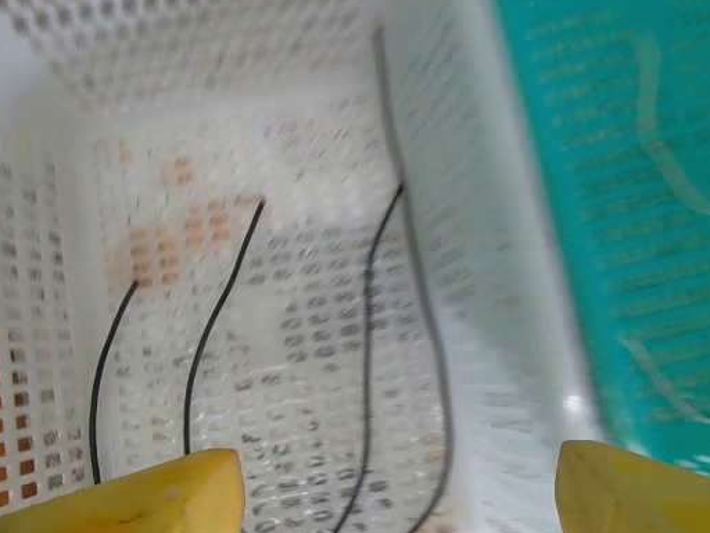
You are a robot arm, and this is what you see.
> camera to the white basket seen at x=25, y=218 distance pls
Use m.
0.289 m
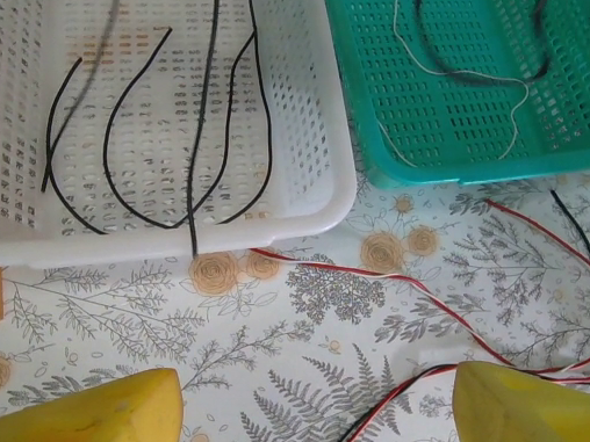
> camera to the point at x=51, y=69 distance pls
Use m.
0.407 m
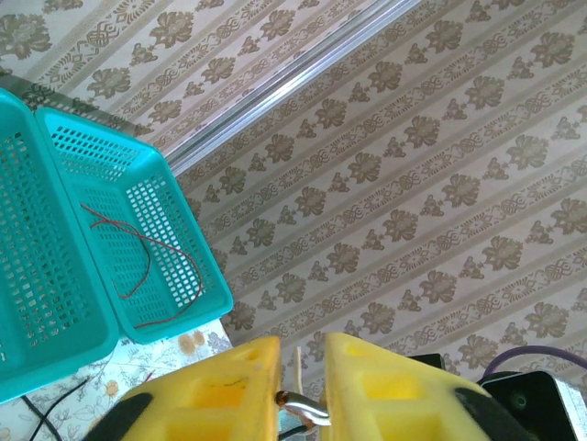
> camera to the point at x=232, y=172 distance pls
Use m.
0.836 m
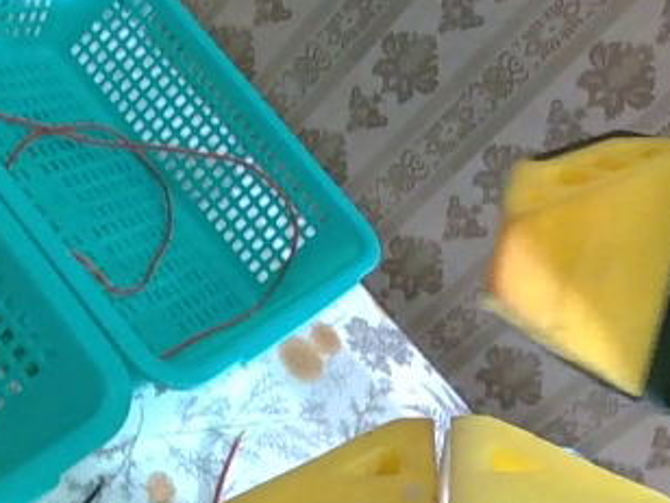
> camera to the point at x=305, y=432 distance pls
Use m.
0.638 m
